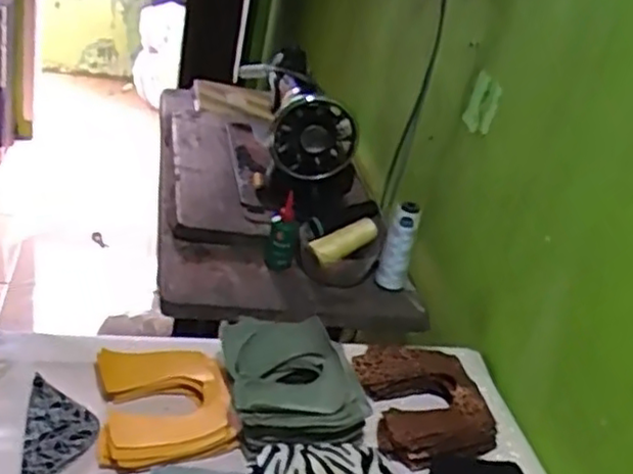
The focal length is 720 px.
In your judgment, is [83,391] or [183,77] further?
[183,77]

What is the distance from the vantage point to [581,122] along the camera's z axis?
32.11 inches

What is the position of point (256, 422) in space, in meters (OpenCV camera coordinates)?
(-0.060, 0.186, 0.722)

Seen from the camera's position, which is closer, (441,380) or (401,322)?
(441,380)

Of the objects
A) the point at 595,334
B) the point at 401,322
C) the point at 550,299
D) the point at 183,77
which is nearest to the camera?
the point at 595,334

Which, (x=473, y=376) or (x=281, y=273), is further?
(x=281, y=273)

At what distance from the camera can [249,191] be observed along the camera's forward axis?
121.3 centimetres

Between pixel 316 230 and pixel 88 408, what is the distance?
43.8 centimetres

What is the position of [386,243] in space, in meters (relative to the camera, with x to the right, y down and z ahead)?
(0.102, 0.010, 1.056)

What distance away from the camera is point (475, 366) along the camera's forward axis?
0.92m

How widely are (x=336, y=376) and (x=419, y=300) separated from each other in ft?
1.04

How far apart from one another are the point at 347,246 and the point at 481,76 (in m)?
0.31

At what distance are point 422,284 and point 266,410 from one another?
472 millimetres

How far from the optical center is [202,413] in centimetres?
76.5

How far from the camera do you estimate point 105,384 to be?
786 millimetres

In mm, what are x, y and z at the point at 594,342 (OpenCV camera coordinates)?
(291, 111, 755)

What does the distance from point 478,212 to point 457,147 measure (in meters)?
0.13

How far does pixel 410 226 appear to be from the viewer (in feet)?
3.42

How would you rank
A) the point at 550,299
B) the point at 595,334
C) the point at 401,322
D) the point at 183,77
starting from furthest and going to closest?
the point at 183,77 → the point at 401,322 → the point at 550,299 → the point at 595,334

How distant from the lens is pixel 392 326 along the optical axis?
1032 mm

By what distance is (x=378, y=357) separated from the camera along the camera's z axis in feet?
2.85

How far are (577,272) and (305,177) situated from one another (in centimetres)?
47.6

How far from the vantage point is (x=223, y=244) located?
3.609 ft
